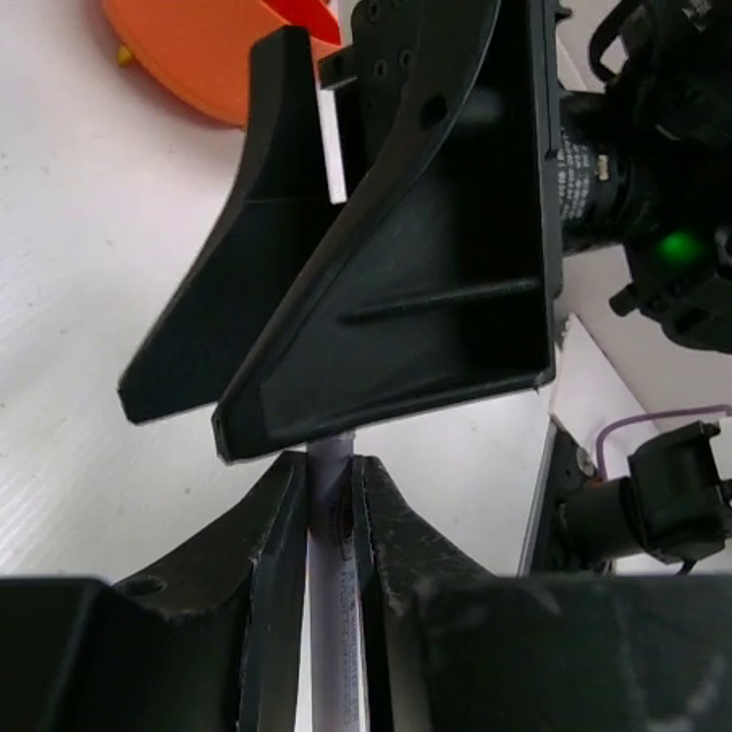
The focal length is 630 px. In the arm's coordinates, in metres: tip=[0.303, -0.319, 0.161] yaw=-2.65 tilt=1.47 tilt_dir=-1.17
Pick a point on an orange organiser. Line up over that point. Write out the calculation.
Orange organiser: at (194, 44)
Where the gripper would land: (72, 588)
Offset right in the picture ≈ -0.020 m, ignoring height (the point only appears right of the landing spot because of the viewpoint)
Offset up in the picture ≈ 0.277 m
Picture right, in the arm's axes = (cos(yaw), sin(yaw)) = (cos(-2.65), sin(-2.65)) = (-0.882, -0.472)
Picture up, in the arm's axes = (-sin(yaw), cos(yaw)) = (0.472, -0.882)
Move = offset right × picture right + offset up × picture up = -0.020 × (-0.882, -0.472) + 0.277 × (0.472, -0.882) = (0.148, -0.235) m
New position = tip + move = (0.303, -0.319) + (0.148, -0.235) = (0.451, -0.554) m
Length of the move = √(0.148² + (-0.235)²) = 0.278 m
Lined up before the move (within 0.02 m)? 0.278 ≥ 0.02, so no
